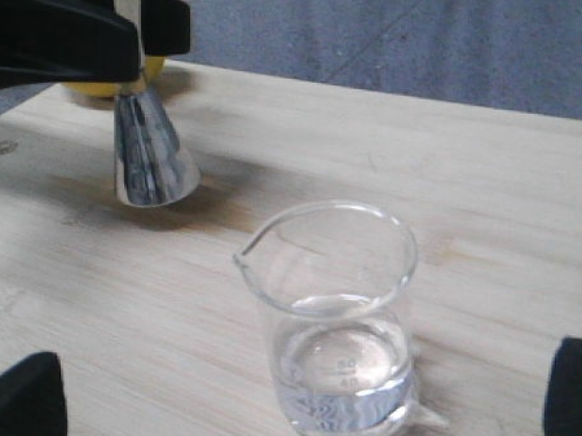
What left-right shift would put the TCP in line with the wooden board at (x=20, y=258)? [meters] Reply in plain English.
Answer:
From here, 0.125 m to the left.
Question for the scene: gripper goes 0.07 m ahead in its facing direction — is the wooden board still beyond it? True or false?
Answer:
true
